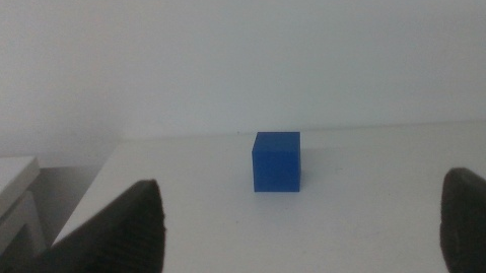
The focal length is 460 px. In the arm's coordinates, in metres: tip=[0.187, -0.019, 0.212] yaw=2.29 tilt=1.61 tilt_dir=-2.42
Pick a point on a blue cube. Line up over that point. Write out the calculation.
Blue cube: at (277, 160)
Going straight down, the gripper lands: below the image
Offset right in the image ≈ -0.023 m
Offset up in the image ≈ 0.347 m
Image right, in the arm's axes = (cos(yaw), sin(yaw)) = (cos(2.29), sin(2.29)) = (-0.659, 0.752)
Image up, in the arm's axes = (-sin(yaw), cos(yaw)) = (-0.752, -0.659)
Move = offset right × image right + offset up × image up = -0.023 × (-0.659, 0.752) + 0.347 × (-0.752, -0.659) = (-0.246, -0.246) m
Target = tip + move = (0.187, -0.019) + (-0.246, -0.246) = (-0.059, -0.265) m
Distance to move = √((-0.246)² + (-0.246)²) = 0.348 m
Lined up before the move (within 0.02 m)? 0.348 ≥ 0.02, so no
